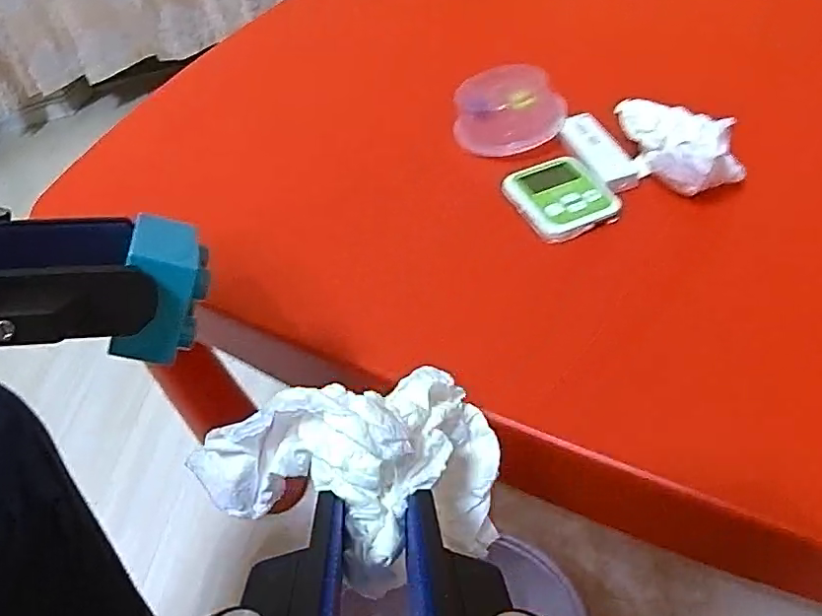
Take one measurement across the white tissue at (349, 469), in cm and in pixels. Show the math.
True size ≈ 4.6 cm
Opposite edges: (316, 389), (396, 584)
Size in the image = √((396 - 316)² + (584 - 389)²) = 211 px
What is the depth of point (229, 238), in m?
0.301
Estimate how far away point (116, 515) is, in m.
0.784
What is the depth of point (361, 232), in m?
0.279
